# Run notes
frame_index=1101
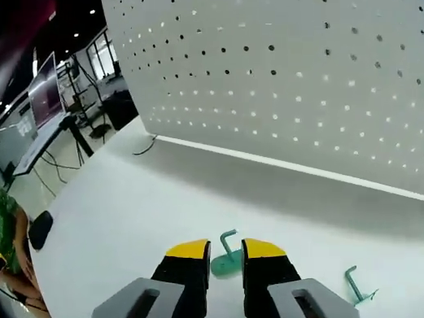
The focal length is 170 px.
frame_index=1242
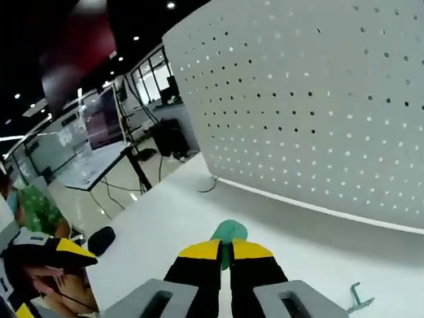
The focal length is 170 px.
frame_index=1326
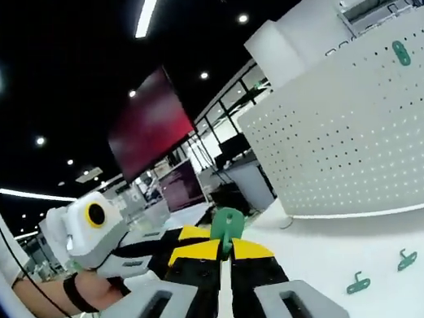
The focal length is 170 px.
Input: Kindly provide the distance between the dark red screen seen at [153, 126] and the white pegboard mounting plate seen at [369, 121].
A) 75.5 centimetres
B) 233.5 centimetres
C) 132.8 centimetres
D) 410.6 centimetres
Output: A)
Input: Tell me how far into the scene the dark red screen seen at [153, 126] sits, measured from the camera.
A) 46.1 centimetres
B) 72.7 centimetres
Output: B)
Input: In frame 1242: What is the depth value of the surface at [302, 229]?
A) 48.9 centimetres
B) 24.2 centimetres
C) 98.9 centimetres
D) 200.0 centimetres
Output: B)
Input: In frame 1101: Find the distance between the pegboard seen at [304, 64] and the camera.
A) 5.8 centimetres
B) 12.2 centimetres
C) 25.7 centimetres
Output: B)
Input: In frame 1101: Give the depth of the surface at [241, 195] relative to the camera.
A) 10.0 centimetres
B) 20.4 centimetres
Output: B)
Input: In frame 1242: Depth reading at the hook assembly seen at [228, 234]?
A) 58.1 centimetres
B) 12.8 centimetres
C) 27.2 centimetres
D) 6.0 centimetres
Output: B)
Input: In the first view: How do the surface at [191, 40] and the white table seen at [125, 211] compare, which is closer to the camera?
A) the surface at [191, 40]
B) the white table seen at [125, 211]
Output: A)
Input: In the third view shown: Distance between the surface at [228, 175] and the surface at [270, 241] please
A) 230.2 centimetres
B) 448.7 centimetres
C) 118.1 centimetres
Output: A)
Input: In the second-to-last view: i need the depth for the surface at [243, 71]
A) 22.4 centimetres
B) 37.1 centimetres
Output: A)
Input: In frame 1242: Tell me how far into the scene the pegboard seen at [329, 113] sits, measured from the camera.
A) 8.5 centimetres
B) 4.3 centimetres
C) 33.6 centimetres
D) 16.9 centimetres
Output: D)
